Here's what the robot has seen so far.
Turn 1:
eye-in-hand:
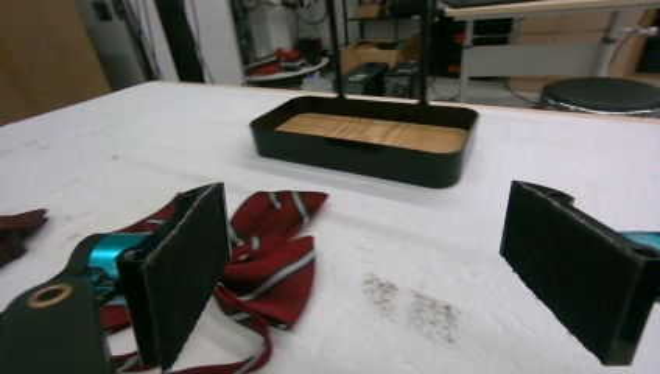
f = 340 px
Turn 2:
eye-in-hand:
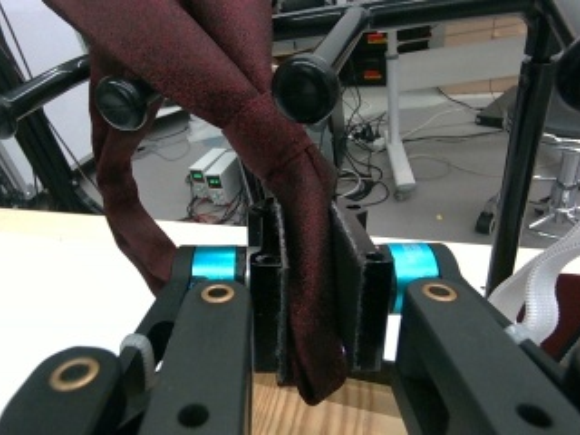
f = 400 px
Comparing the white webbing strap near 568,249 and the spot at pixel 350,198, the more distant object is the spot at pixel 350,198.
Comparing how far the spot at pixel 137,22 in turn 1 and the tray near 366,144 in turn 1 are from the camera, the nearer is the tray near 366,144 in turn 1.
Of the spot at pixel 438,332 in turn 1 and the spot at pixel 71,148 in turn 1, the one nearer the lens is the spot at pixel 438,332 in turn 1.
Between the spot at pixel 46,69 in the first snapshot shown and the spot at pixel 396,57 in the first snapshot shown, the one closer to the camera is the spot at pixel 46,69 in the first snapshot shown.
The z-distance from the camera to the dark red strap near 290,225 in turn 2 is ninety-three millimetres.
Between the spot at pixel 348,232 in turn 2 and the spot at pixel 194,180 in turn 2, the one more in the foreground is the spot at pixel 348,232 in turn 2.
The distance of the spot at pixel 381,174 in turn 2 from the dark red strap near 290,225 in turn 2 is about one thousand six hundred thirty-five millimetres.
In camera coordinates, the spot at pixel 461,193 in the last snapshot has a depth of one thousand four hundred ninety-eight millimetres.
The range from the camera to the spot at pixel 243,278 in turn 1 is one hundred seventy-eight millimetres.
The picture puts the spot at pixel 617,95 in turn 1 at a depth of nine hundred seventy-eight millimetres.
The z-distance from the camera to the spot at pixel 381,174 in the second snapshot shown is one thousand six hundred seventy-four millimetres.
